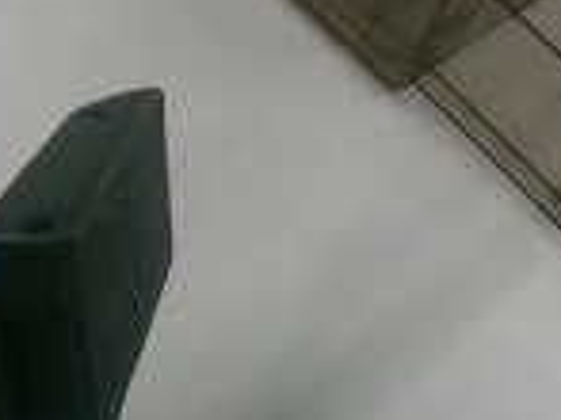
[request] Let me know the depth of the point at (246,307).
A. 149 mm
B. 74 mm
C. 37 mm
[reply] A
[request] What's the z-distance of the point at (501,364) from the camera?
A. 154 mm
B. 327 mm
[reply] A
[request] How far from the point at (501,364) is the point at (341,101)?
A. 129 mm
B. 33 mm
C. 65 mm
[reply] C
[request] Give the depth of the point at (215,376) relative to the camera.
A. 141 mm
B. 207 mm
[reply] A
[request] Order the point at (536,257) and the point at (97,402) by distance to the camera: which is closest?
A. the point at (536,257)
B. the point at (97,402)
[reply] B
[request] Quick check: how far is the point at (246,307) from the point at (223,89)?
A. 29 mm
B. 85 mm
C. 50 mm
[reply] C
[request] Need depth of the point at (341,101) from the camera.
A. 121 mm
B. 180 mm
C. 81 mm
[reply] B
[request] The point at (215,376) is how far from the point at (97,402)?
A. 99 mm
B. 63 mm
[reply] B
